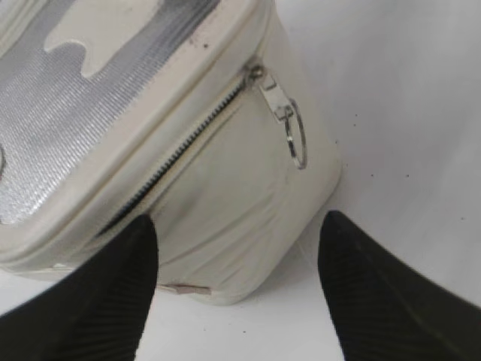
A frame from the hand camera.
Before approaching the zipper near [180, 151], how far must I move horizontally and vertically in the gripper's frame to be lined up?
left 1.8 cm, up 2.9 cm

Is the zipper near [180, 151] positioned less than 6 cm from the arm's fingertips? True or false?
true

